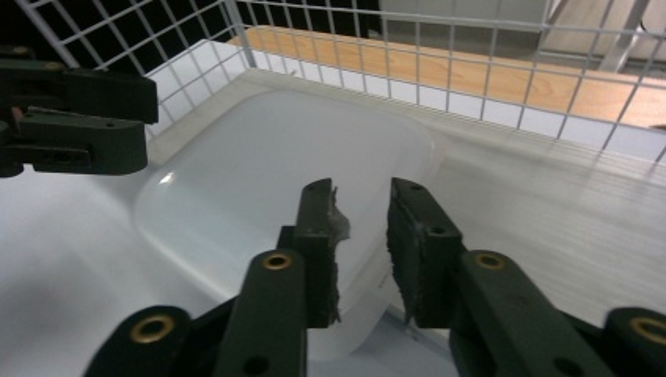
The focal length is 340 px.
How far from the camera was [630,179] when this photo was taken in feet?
0.68

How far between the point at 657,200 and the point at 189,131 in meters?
0.34

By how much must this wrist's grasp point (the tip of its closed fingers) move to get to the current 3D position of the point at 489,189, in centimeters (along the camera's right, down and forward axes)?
(8.9, -0.8, 10.0)

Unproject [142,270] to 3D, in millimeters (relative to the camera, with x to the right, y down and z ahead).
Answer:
(-132, 57, 236)

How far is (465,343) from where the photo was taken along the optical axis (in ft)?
0.23

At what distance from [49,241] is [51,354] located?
10.6cm

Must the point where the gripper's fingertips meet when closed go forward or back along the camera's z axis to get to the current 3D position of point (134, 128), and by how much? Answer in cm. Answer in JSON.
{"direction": "forward", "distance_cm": 3.6}

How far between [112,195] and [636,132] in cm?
41.5

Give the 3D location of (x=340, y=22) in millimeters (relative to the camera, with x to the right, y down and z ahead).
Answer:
(30, -587, 1196)

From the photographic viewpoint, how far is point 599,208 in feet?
0.65

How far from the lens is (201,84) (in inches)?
15.83

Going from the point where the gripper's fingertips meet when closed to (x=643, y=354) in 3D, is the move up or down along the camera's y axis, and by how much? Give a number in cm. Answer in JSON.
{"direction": "down", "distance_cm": 1.7}

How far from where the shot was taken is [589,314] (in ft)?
0.53

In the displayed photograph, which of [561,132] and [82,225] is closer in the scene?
[561,132]

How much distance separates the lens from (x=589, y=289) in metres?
0.17

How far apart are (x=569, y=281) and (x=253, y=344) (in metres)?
0.18

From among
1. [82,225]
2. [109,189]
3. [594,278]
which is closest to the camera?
[594,278]

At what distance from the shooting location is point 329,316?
0.08 meters

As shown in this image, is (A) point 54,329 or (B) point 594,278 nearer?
(B) point 594,278

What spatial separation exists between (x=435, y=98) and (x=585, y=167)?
125 millimetres

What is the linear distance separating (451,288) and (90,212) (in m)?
0.31

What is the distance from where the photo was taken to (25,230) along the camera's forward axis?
0.943 ft

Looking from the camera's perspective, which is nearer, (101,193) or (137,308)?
(137,308)

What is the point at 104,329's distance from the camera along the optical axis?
0.21m

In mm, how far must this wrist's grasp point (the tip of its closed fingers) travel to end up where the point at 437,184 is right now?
125

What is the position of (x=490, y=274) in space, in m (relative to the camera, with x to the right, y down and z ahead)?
(0.030, 0.016, 0.065)

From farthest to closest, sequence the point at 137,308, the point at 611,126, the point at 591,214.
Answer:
the point at 611,126
the point at 137,308
the point at 591,214
